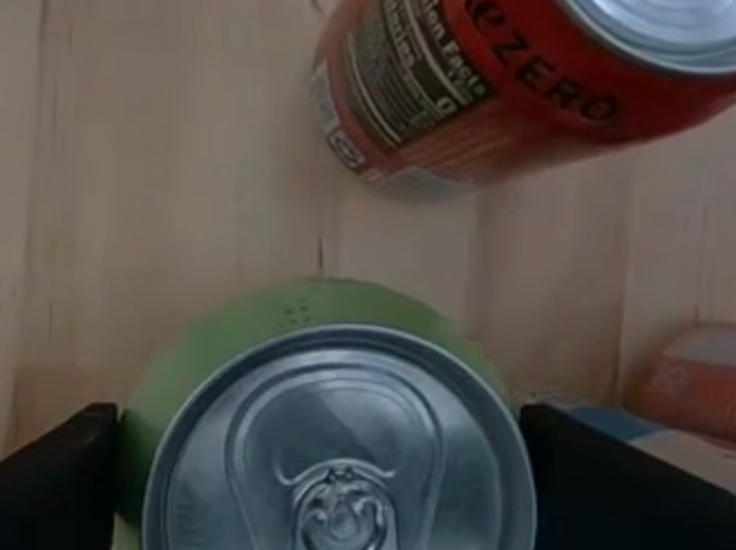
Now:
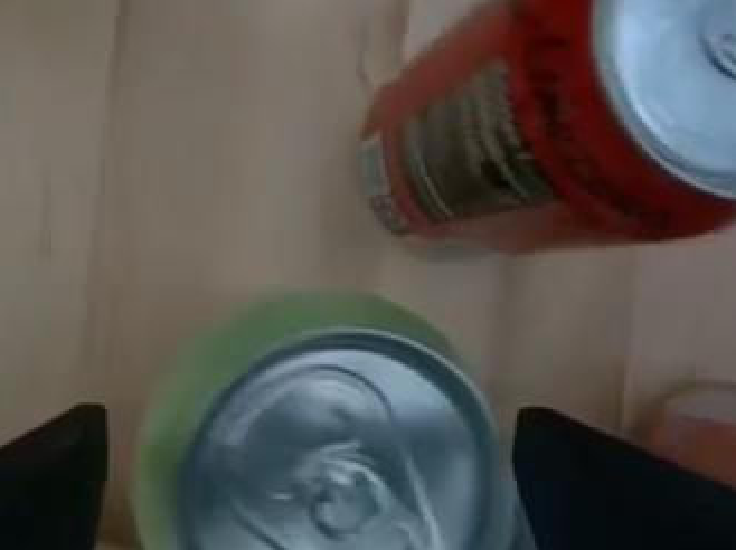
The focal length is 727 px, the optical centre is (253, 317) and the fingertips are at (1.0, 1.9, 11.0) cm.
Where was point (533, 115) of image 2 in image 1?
out of view
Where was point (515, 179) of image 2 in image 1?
[448, 80]
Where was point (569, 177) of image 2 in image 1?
[501, 67]
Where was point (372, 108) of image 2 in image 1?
[323, 35]
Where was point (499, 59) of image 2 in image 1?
out of view
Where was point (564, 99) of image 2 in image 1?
out of view
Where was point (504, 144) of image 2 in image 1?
[429, 37]
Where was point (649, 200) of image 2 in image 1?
[596, 85]
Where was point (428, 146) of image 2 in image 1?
[365, 61]
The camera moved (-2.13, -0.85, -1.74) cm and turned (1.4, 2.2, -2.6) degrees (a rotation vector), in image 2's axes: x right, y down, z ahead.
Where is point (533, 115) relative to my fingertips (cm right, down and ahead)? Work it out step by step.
Same point in image 1: out of view, so can't triangulate
Depth by eye ≈ 12.8 cm
Right of the camera = (x − centre x) × depth / focal length = (533 − 253) × 12.8 / 727 = 4.9 cm
Down from the camera = (y − centre y) × depth / focal length = (115 − 317) × 12.8 / 727 = -3.6 cm
From the fingertips = (right, down, depth) − fingertips = (4.9, -3.6, 12.8) − (1.0, 1.9, 11.0) = (3.9, -5.5, 1.8) cm
Between the fingers? no
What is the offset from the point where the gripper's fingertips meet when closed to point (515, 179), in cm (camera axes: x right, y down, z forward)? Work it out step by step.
Same point in image 1: (448, 80)
Lens distortion: small
Without the rotation = (448, 80) rotated by (-1.4, -2.2, 2.6) degrees = (427, 110)
Shift in x = 427 − 515 = -88 px
Pixels from centre = 427 − 253 = 174 px
Depth = (focal length × move right − pixels from centre × move ahead) / shift = (727 × (-2.13) − 174 × (-1.74)) / (-88) = (-1548.51 − (-302.76)) / (-88) = -1245.75 / (-88) = 14.2 cm
Right of the camera = (x − centre x) × depth / focal length = (515 − 253) × 14.2 / 727 = 5.1 cm
Down from the camera = (y − centre y) × depth / focal length = (179 − 317) × 14.2 / 727 = -2.7 cm
From the fingertips = (right, down, depth) − fingertips = (5.1, -2.7, 14.2) − (1.0, 1.9, 11.0) = (4.1, -4.6, 3.2) cm
Between the fingers? no
